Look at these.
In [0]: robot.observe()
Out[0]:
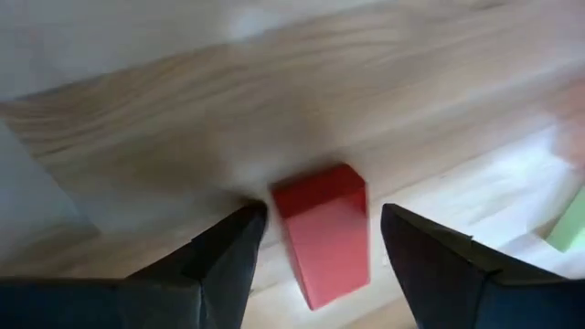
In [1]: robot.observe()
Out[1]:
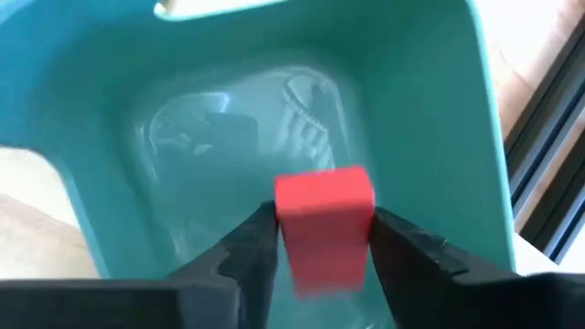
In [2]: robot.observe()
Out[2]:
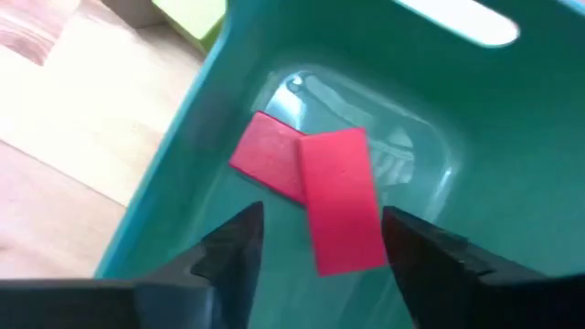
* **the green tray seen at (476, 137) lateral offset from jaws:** Right: 8.2 centimeters.
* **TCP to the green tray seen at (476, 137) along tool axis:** 5.2 centimeters.
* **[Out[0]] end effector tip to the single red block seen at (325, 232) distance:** 0.6 centimeters.
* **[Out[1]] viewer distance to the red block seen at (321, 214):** 9.2 centimeters.
